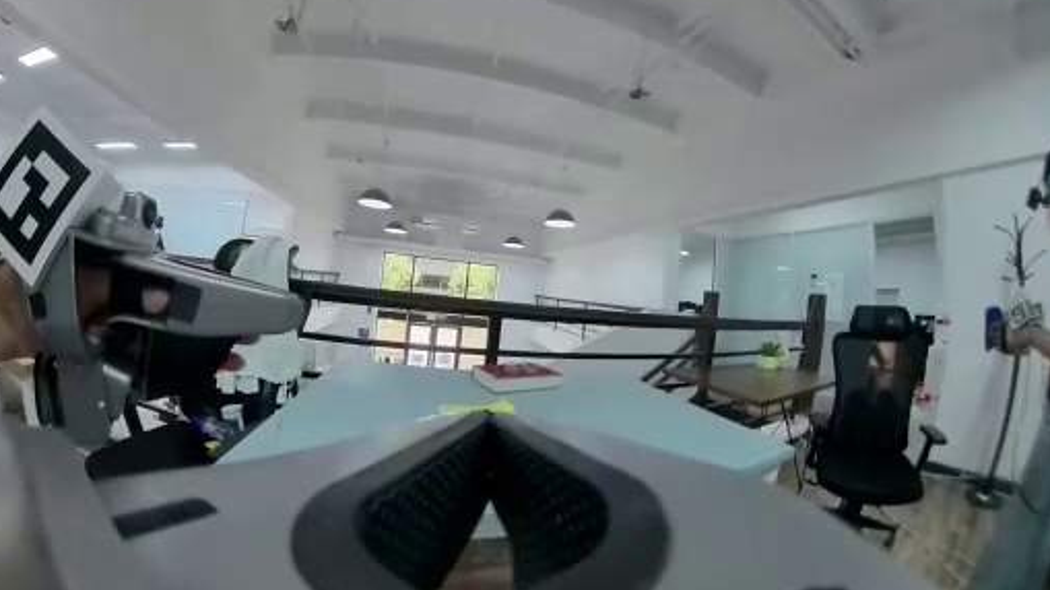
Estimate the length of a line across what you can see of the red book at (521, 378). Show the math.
Actual size ≈ 30.0 cm
Edges: (475, 378), (562, 378)
Apparent size = 562 - 475 = 87 px
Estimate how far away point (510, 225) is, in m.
6.928
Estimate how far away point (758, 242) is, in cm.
418.4
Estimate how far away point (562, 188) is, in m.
6.110
